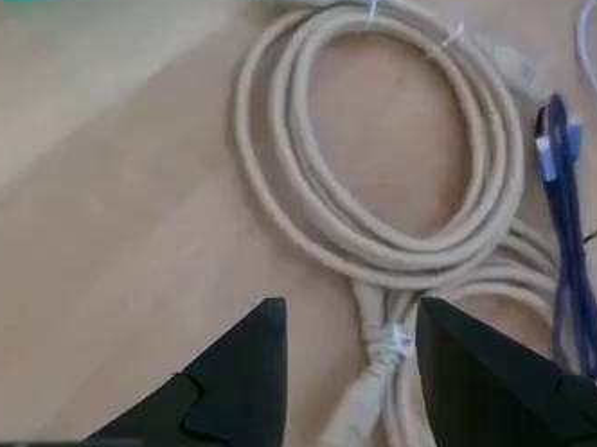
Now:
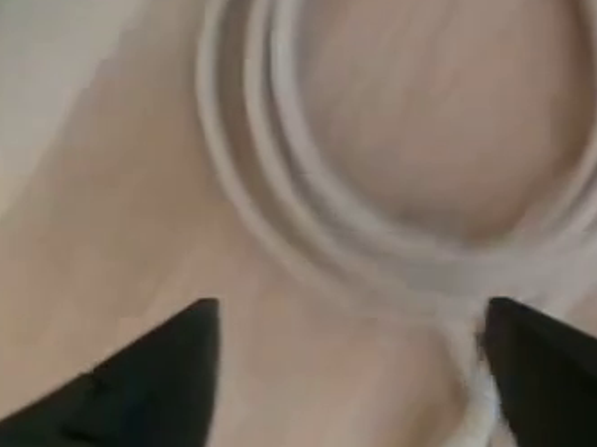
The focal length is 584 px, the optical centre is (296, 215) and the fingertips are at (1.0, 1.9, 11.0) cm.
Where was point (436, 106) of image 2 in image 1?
[377, 148]
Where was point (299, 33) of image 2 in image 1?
[310, 74]
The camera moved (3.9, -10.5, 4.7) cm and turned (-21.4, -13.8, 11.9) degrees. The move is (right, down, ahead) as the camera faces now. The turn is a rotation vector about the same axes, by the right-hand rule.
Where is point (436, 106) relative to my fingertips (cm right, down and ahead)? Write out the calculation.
In image 1: (377, 148)
Lens distortion: small
Without the rotation = (377, 148) rotated by (21.4, 13.8, -11.9) degrees = (506, -144)
Disparity in y = -144 - 106 = -250 px
Pixels from centre = -144 - 215 = -359 px
Depth = (focal length * move down - pixels from centre * move ahead) / disparity = (584 * (-10.5) - (-359) * 4.7) / (-250) = (-6132 - (-1687.3)) / (-250) = -4444.7 / (-250) = 17.8 cm
Right of the camera = (x - centre x) * depth / focal length = (436 - 296) * 17.8 / 584 = 4.3 cm
Down from the camera = (y - centre y) * depth / focal length = (106 - 215) * 17.8 / 584 = -3.3 cm
From the fingertips = (right, down, depth) - fingertips = (4.3, -3.3, 17.8) - (1.0, 1.9, 11.0) = (3.3, -5.2, 6.8) cm
Between the fingers? no
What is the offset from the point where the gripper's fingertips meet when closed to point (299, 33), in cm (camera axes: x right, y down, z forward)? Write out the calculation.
In image 1: (310, 74)
Lens distortion: small
Without the rotation = (310, 74) rotated by (21.4, 13.8, -11.9) degrees = (409, -219)
Disparity in y = -219 - 33 = -252 px
Pixels from centre = -219 - 215 = -434 px
Depth = (focal length * move down - pixels from centre * move ahead) / disparity = (584 * (-10.5) - (-434) * 4.7) / (-252) = (-6132 - (-2039.8)) / (-252) = -4092.2 / (-252) = 16.2 cm
Right of the camera = (x - centre x) * depth / focal length = (299 - 296) * 16.2 / 584 = 0.1 cm
Down from the camera = (y - centre y) * depth / focal length = (33 - 215) * 16.2 / 584 = -5.0 cm
From the fingertips = (right, down, depth) - fingertips = (0.1, -5.0, 16.2) - (1.0, 1.9, 11.0) = (-0.9, -6.9, 5.2) cm
Between the fingers? no
